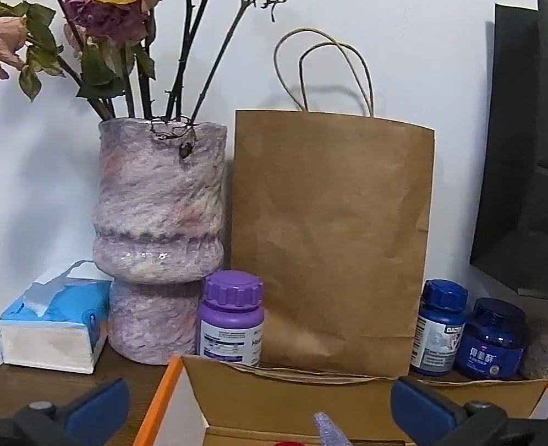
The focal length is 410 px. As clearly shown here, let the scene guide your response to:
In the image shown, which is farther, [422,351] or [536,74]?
[422,351]

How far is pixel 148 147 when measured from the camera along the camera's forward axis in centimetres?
33.1

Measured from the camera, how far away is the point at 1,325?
1.057 ft

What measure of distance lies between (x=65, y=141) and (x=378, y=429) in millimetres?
472

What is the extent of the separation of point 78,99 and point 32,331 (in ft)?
0.933

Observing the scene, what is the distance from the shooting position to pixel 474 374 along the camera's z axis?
0.408m

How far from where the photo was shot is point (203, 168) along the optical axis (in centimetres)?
35.9

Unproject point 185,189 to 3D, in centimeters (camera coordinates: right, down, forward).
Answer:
(-7.6, -3.0, 34.8)

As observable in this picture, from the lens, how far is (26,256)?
491 mm

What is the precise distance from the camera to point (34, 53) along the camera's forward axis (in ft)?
0.962

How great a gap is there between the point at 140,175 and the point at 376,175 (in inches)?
8.38

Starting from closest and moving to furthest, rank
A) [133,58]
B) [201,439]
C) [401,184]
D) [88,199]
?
[201,439] < [133,58] < [401,184] < [88,199]

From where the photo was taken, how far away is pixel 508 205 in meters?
0.380

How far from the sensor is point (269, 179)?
401 millimetres

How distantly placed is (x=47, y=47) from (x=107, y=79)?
7.9cm

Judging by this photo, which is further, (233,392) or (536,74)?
(536,74)

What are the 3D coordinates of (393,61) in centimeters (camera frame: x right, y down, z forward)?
(13.4, -18.6, 42.7)

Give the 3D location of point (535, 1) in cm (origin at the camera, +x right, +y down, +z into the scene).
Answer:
(33.3, -29.8, 39.2)

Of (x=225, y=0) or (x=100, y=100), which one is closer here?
(x=100, y=100)

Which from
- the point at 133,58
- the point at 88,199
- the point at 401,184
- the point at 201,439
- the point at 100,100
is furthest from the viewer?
the point at 88,199

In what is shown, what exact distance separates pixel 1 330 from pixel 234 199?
0.271 metres

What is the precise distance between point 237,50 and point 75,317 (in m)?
0.328

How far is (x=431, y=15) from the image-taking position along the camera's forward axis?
0.413m
